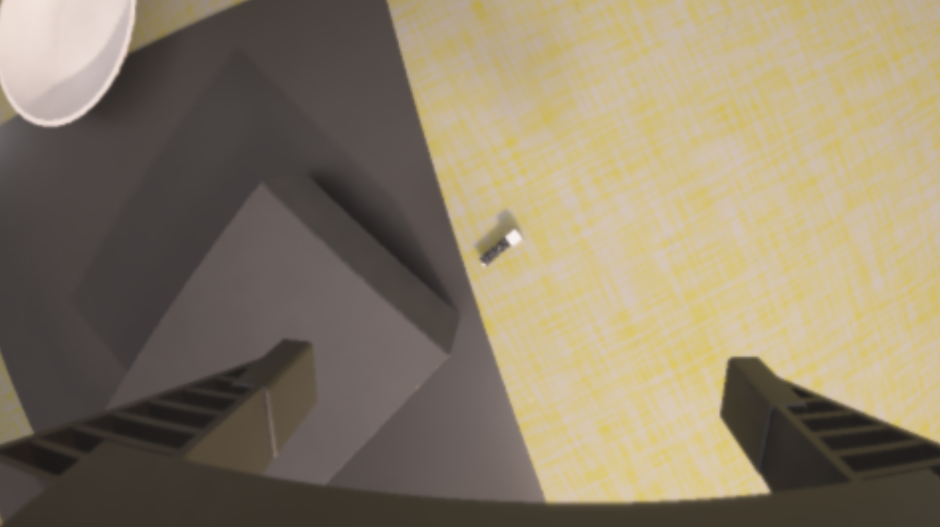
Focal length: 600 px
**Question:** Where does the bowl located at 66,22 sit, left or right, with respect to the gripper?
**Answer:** left

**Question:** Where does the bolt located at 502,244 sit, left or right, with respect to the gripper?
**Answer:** left

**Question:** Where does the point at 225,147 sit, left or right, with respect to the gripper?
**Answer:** left

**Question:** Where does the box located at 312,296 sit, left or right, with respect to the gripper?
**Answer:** left

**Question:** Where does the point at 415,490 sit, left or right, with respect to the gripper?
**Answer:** left

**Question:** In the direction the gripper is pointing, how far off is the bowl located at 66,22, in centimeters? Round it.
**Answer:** 14

